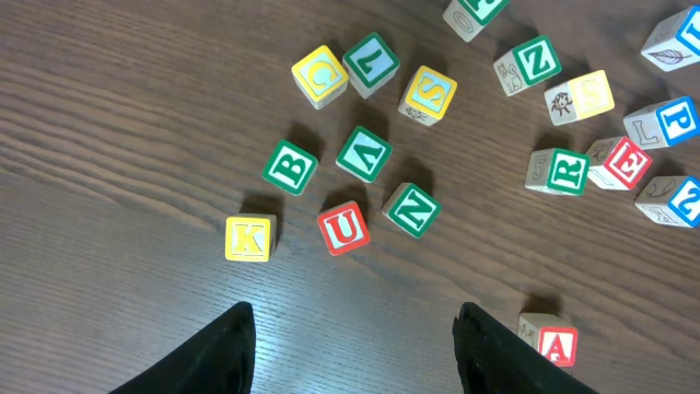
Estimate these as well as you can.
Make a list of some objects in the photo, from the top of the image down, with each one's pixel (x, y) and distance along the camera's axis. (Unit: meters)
- green letter block: [534, 61], 0.254 m
- green letter block: [371, 62], 0.247 m
- yellow letter block: [319, 76], 0.245 m
- yellow letter block: [429, 94], 0.250 m
- yellow letter block: [588, 95], 0.258 m
- green letter block: [363, 155], 0.248 m
- red letter block: [616, 163], 0.261 m
- green letter block: [290, 167], 0.246 m
- green letter block: [568, 173], 0.258 m
- green letter block: [409, 207], 0.252 m
- red letter block: [342, 228], 0.249 m
- yellow letter block: [248, 238], 0.245 m
- red letter block: [559, 345], 0.263 m

